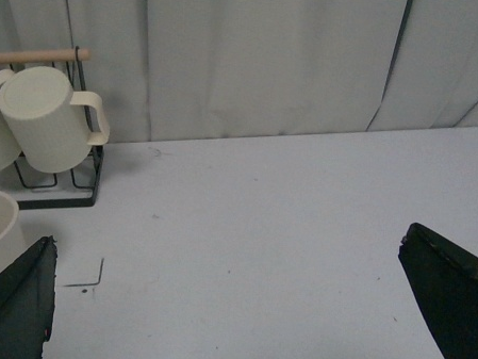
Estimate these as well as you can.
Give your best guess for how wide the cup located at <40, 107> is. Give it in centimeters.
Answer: 9.5cm.
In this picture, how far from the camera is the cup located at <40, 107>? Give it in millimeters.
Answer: 426mm.
